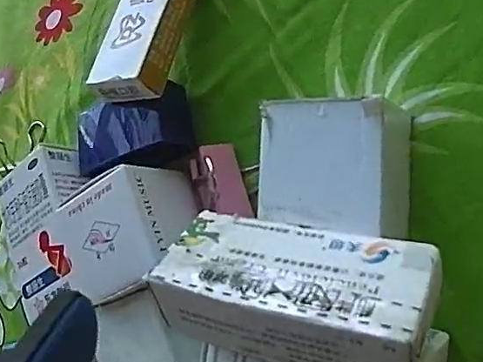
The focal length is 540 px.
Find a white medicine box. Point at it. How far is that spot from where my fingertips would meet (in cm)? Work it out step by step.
Where the fingertips would meet: pixel (308, 291), depth ≈ 12.9 cm
White medicine box: pixel (336, 157), depth ≈ 15.5 cm
Ahead = object depth - fingertip depth = 15.5 - 12.9 = 2.6 cm
Right of the fingertips ≈ 0.8 cm
Down from the fingertips ≈ -3.2 cm
Total distance = sqrt(ahead^2 + right^2 + down^2) = sqrt(2.6^2 + 0.8^2 + (-3.2)^2) = 4.2 cm
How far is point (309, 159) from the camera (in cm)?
15.9
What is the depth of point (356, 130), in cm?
15.3
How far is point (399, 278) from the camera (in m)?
0.128
